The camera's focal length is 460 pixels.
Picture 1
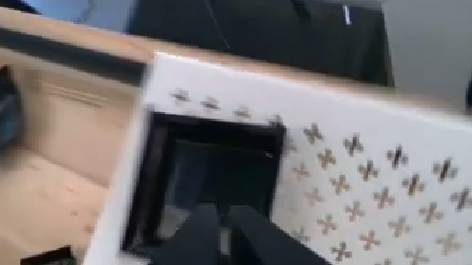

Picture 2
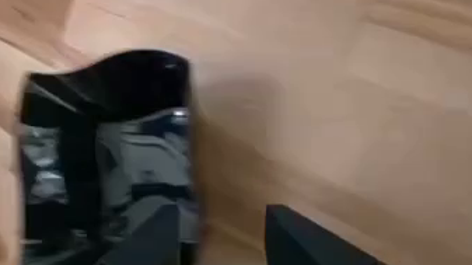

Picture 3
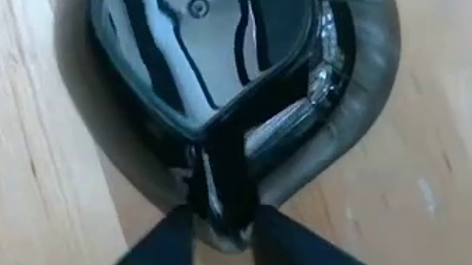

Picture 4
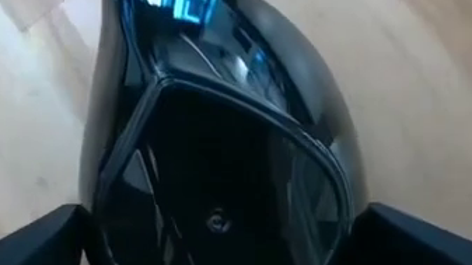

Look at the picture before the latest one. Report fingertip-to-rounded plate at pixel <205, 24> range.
It measures 0.046 metres.
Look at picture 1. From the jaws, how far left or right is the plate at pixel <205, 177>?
0.002 metres left or so.
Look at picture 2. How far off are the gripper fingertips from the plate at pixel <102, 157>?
0.087 metres away.
